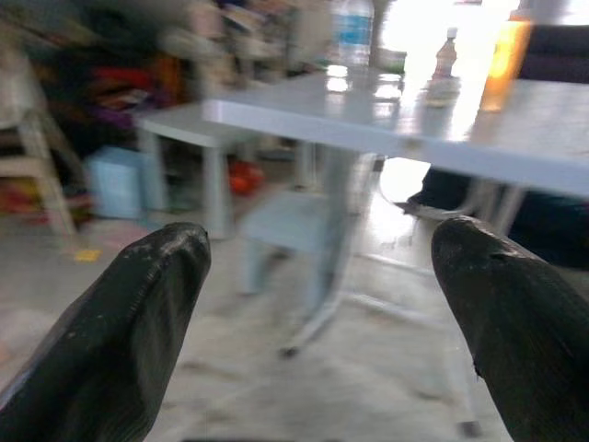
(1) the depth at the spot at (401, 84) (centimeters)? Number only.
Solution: 77.2
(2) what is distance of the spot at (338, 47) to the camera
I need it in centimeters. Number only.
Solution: 78.0
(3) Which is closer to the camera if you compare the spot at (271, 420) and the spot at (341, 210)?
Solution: spot at (271, 420)
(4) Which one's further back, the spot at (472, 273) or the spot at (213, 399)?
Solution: spot at (213, 399)
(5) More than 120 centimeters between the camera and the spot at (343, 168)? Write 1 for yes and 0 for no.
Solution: 0
